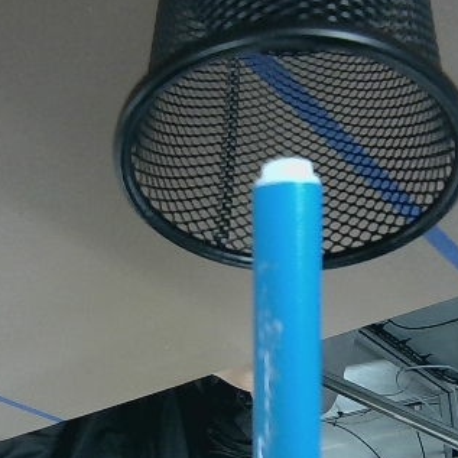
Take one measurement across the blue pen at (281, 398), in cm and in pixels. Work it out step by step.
Real size: about 1.3 cm
Endpoints: (253, 398), (320, 398)
Size in the image = 320 - 253 = 67 px
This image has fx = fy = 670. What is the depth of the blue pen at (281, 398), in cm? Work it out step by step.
Depth = focal length * real size / size in the image = 670 * 1.3 / 67 = 13.0 cm
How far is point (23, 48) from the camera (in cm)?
25.7
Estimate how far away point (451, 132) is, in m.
0.165
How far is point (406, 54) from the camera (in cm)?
14.3
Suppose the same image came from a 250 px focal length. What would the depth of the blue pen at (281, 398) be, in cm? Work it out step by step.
Depth = focal length * real size / size in the image = 250 * 1.3 / 67 = 4.9 cm
